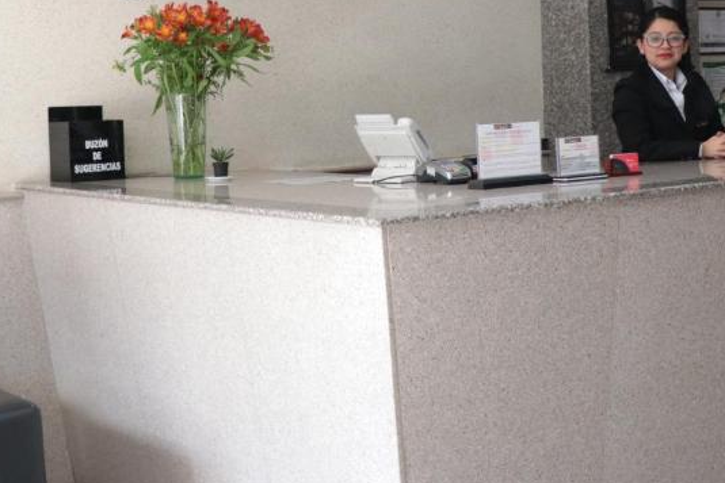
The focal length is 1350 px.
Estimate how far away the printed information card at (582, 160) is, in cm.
409.8
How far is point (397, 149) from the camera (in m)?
4.32
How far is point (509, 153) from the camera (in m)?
3.96
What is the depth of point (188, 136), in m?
4.90
